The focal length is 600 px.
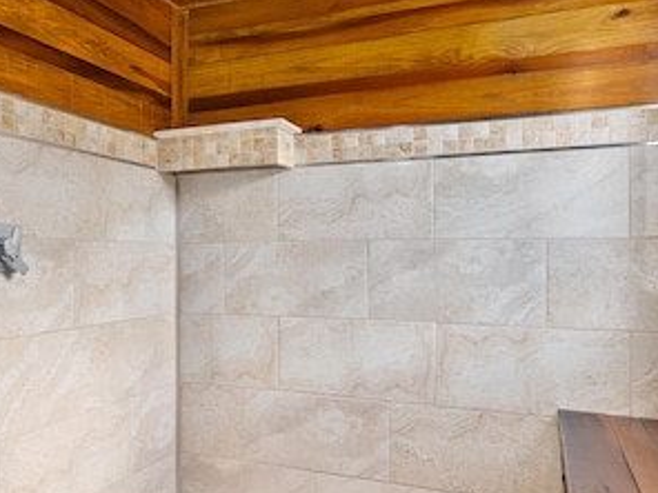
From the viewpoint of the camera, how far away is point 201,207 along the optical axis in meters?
2.58

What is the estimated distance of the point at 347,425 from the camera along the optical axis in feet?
7.75

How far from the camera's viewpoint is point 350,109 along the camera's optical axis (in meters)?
2.40

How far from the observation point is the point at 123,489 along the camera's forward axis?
2275 mm

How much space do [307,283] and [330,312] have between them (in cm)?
15

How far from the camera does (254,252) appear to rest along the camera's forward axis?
2497mm

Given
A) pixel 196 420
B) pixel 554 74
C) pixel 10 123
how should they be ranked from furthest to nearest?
pixel 196 420 → pixel 554 74 → pixel 10 123

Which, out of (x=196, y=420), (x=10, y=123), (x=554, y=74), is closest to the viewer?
(x=10, y=123)

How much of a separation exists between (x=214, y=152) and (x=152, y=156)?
28 centimetres

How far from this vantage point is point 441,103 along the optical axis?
229 centimetres

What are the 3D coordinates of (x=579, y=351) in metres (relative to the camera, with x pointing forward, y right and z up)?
(2.13, 0.84, -0.36)

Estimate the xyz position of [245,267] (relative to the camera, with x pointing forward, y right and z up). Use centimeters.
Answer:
(251, -37, -9)

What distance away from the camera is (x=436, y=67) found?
7.53 ft

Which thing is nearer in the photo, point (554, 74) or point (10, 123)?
point (10, 123)

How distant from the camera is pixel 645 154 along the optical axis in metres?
2.08

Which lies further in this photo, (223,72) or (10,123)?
(223,72)

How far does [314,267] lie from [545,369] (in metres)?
0.92

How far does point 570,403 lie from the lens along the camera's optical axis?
2.14 meters

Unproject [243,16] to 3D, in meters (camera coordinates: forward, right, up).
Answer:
(2.54, -0.38, 0.99)

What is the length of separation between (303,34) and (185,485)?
6.61ft

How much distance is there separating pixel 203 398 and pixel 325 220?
954mm

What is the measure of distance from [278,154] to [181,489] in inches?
60.9

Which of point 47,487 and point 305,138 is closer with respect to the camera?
point 47,487
